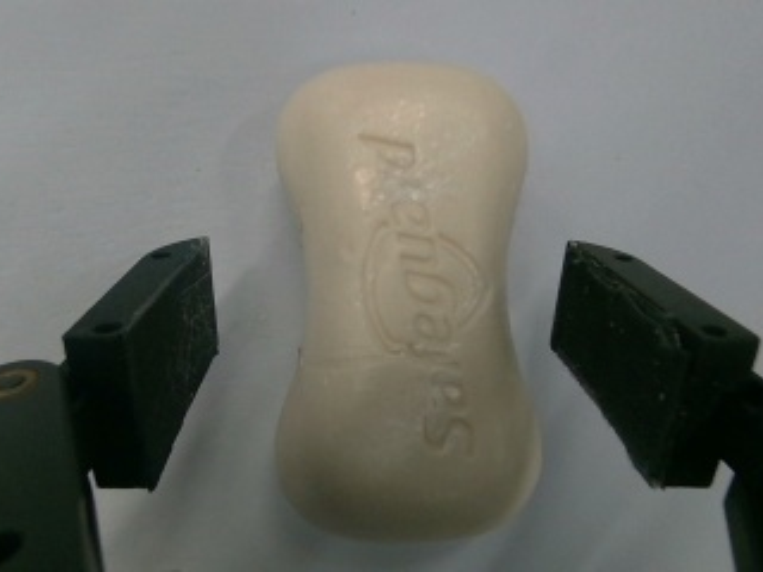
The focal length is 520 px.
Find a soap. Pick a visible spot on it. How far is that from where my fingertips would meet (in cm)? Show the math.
Where the fingertips would meet: at (376, 263), depth ≈ 10.8 cm
Soap: at (411, 458), depth ≈ 8.7 cm
Ahead = object depth - fingertip depth = 8.7 - 10.8 = -2.1 cm
Right of the fingertips ≈ 0.5 cm
Down from the fingertips ≈ 3.4 cm
Distance = √(ahead² + right² + down²) = √((-2.1)² + 0.5² + 3.4²) = 4.0 cm
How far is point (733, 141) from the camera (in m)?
0.129
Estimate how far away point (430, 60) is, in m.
0.126
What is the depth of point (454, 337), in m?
0.089
